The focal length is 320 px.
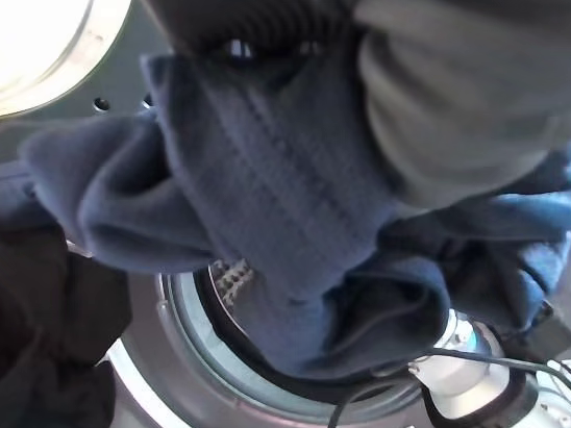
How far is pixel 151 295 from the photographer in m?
0.426

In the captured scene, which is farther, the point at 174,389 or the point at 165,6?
the point at 174,389

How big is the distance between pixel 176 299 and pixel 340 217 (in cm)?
41.5

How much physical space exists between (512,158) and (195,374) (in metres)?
0.466

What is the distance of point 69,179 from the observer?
0.076 metres

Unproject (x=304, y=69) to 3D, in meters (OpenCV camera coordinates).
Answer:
(0.004, -0.029, 0.067)

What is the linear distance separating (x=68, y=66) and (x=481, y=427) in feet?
1.280

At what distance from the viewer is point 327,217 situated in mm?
68

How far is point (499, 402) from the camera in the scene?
211mm

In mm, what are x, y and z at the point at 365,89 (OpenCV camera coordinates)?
(15, -24, 64)

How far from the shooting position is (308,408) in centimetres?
42.9

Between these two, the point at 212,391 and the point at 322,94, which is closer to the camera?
the point at 322,94

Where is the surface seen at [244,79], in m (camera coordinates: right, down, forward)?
(-0.008, -0.027, 0.069)

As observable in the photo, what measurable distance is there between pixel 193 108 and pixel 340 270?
0.151 feet

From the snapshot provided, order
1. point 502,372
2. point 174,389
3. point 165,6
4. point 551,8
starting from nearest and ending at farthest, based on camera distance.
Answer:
point 551,8 < point 165,6 < point 502,372 < point 174,389

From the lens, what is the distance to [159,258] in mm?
77

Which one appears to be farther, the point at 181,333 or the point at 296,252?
the point at 181,333

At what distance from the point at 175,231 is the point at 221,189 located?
0.59 inches

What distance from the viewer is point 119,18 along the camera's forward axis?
0.244 m

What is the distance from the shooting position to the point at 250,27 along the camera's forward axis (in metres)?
0.068

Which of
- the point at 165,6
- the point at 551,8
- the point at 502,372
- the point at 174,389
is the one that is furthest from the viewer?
the point at 174,389

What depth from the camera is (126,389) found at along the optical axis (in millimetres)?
414
